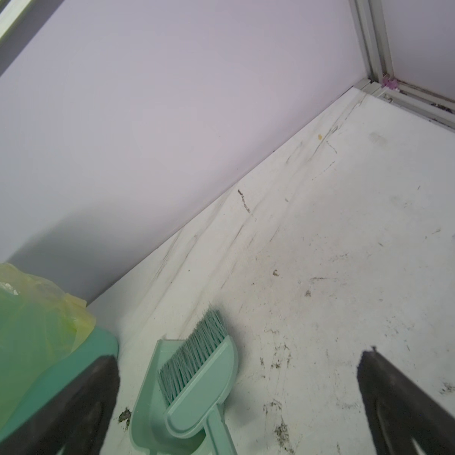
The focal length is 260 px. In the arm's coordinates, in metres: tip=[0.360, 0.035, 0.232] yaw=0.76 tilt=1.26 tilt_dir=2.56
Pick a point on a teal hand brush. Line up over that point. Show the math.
Teal hand brush: at (198, 375)
Spot straight below the gripper: (371, 420)
Error right in the picture ≈ -0.187 m
Error up in the picture ≈ 0.053 m
Picture right, in the arm's axes = (cos(yaw), sin(yaw)) = (cos(0.76), sin(0.76)) = (0.725, 0.689)
Picture up, in the arm's axes = (-sin(yaw), cos(yaw)) = (-0.689, 0.725)
Move = error right * picture right + error up * picture up = -0.187 * (0.725, 0.689) + 0.053 * (-0.689, 0.725) = (-0.172, -0.090) m
New position = tip + move = (0.360, 0.035) + (-0.172, -0.090) = (0.188, -0.055) m
Distance to move = sqrt((-0.172)^2 + (-0.090)^2) = 0.194 m
Lined up already (within 0.02 m)? 0.194 >= 0.02, so no
